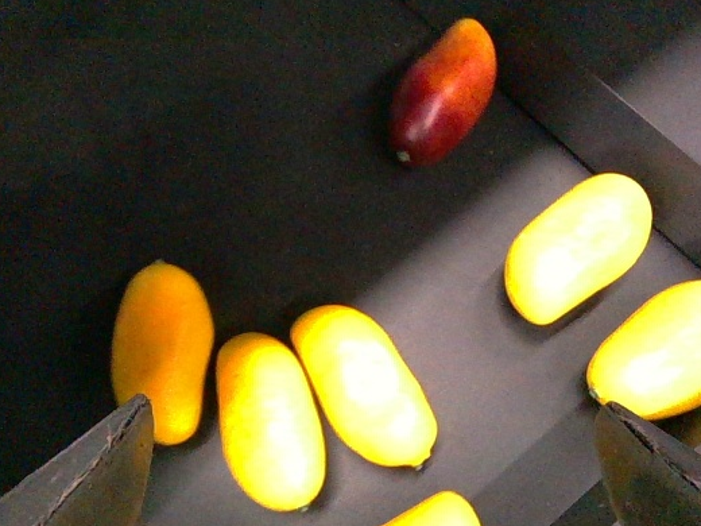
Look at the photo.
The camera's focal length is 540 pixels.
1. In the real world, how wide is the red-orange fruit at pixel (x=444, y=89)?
Roughly 65 mm.
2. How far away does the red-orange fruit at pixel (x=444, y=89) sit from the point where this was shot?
Roughly 373 mm.
